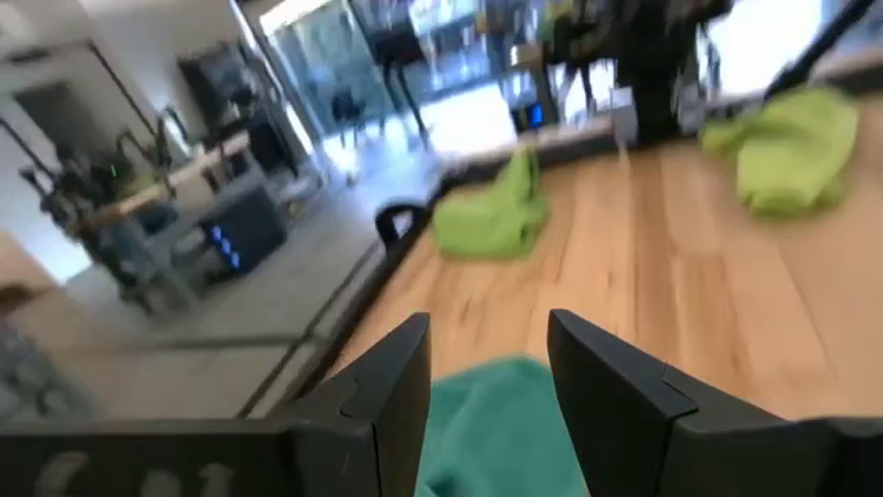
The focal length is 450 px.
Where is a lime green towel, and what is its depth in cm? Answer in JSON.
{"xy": [489, 221], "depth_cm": 58.3}
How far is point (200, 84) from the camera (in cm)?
422.2
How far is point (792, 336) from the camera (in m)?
0.315
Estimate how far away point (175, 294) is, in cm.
370.7
